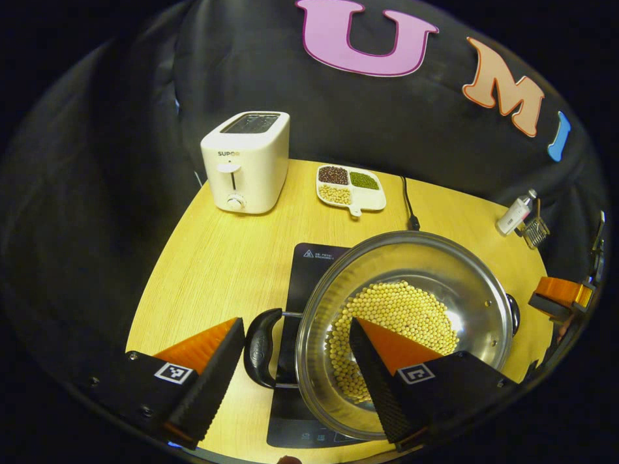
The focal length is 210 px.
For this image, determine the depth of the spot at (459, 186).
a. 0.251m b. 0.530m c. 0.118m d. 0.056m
b.
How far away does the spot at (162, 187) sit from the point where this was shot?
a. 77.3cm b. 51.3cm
b.
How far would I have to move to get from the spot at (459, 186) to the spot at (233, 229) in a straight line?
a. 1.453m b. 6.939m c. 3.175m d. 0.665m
d.
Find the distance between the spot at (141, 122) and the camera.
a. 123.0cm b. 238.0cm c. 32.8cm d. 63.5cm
c.
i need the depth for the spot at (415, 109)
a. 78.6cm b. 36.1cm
b.
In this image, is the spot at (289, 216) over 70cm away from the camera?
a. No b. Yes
a.
